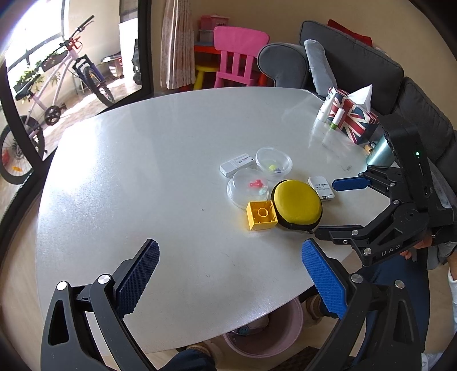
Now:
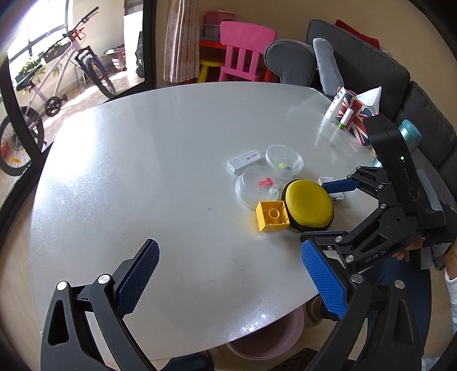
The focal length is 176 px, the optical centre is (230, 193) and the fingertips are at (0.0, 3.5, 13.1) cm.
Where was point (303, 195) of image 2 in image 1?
[291, 194]
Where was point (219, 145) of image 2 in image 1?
[213, 150]
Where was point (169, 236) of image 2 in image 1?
[168, 236]
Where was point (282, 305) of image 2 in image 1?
[274, 298]
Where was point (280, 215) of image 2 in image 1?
[269, 214]
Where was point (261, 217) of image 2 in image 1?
[251, 216]
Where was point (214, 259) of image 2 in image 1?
[208, 256]
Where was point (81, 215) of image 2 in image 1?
[85, 219]
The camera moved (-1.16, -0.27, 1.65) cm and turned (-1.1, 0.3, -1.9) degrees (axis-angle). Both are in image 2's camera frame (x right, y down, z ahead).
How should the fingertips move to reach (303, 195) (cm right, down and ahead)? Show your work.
Same point in image 1: (291, 194)
Lens distortion: too large to triangulate
Depth by eye ≈ 21.0 cm
Right of the camera ≈ 9.2 cm
Down from the camera ≈ 0.2 cm
Offset = (right, down, depth) - fingertips = (9.2, 0.2, 21.0) - (0.0, 3.5, 13.1) = (9.2, -3.3, 7.9) cm
Between the fingers? no
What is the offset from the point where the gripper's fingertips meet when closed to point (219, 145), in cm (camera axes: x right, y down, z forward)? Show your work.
Same point in image 1: (213, 150)
Lens distortion: small
With the camera's turn undone = (213, 150) rotated by (1.1, -0.3, 1.9) degrees = (213, 146)
Shift in x = 213 - 219 = -6 px, too small to triangulate
Depth by eye ≈ 27.8 cm
Right of the camera ≈ -1.8 cm
Down from the camera ≈ -7.8 cm
Offset = (right, down, depth) - fingertips = (-1.8, -7.8, 27.8) - (0.0, 3.5, 13.1) = (-1.8, -11.3, 14.7) cm
Between the fingers? no
